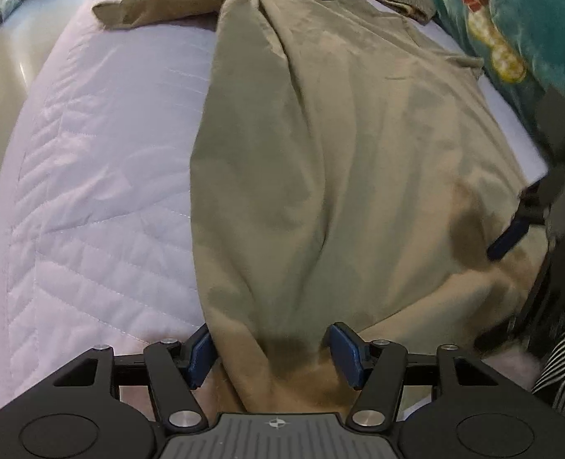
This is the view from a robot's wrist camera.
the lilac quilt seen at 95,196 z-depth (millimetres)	177
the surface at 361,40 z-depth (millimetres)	360
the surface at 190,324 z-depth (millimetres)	158
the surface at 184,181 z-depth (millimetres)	194
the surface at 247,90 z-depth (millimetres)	201
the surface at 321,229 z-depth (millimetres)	193
